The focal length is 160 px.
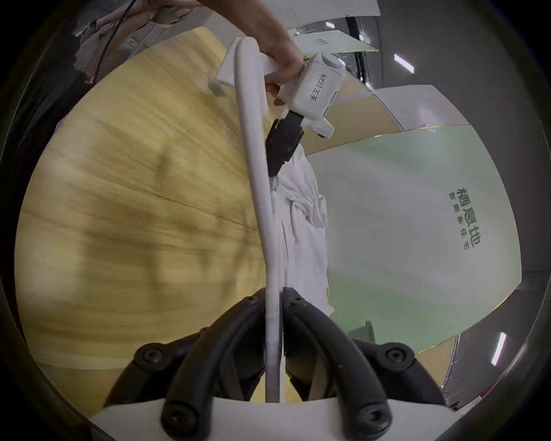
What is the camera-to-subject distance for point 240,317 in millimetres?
72

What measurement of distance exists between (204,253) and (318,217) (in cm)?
42.6

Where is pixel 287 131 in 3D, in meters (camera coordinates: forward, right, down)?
(0.218, 0.017, -0.133)

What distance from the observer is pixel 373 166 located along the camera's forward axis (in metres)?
0.697

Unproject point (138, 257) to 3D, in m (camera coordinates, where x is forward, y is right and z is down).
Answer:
(0.076, -0.085, 0.023)

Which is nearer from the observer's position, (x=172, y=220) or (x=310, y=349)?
(x=310, y=349)

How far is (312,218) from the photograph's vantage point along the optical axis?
51.0cm

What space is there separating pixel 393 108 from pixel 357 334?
4.069 ft

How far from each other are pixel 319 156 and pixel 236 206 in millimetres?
776

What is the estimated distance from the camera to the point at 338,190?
0.748 metres

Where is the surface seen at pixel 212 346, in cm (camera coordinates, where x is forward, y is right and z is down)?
(4.9, -2.5, 5.0)

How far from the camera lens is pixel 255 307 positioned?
8.3 centimetres

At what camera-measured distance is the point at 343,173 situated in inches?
29.74

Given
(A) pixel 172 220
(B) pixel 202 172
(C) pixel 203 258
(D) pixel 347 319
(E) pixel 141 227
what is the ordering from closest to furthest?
1. (E) pixel 141 227
2. (A) pixel 172 220
3. (C) pixel 203 258
4. (B) pixel 202 172
5. (D) pixel 347 319

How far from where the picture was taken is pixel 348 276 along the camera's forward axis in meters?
0.639

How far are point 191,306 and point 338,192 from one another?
769 mm

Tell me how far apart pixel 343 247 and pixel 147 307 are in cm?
72.1

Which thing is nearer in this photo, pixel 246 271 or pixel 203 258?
pixel 203 258

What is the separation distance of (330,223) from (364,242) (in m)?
0.182

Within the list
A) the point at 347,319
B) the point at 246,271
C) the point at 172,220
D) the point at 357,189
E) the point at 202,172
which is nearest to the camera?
the point at 172,220

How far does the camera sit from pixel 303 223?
17.92 inches

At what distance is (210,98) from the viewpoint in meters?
0.190

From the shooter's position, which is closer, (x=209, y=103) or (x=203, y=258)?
(x=203, y=258)
